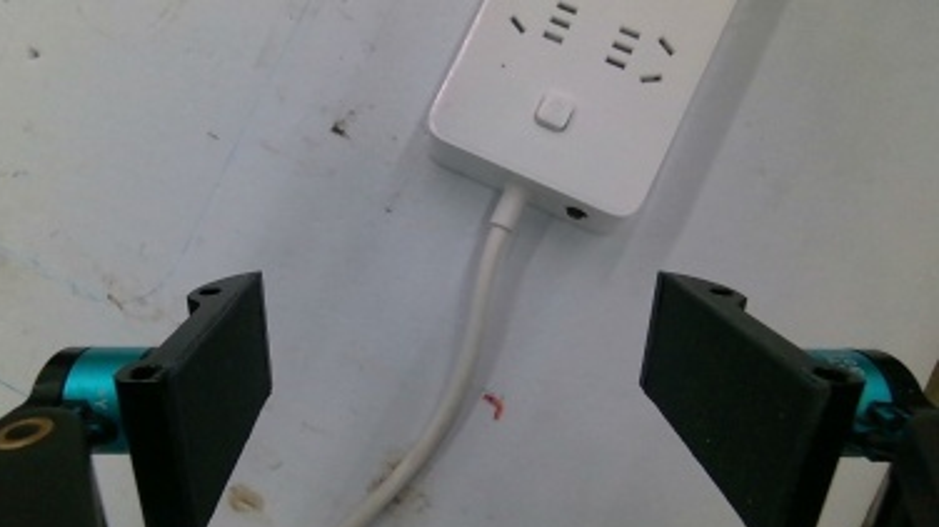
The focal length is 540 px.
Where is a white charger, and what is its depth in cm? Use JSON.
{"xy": [573, 78], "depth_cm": 20.3}
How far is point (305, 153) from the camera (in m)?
0.241
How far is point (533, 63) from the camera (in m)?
0.204
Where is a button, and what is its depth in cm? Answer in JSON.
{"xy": [555, 111], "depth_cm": 20.1}
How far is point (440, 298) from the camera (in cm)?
23.0
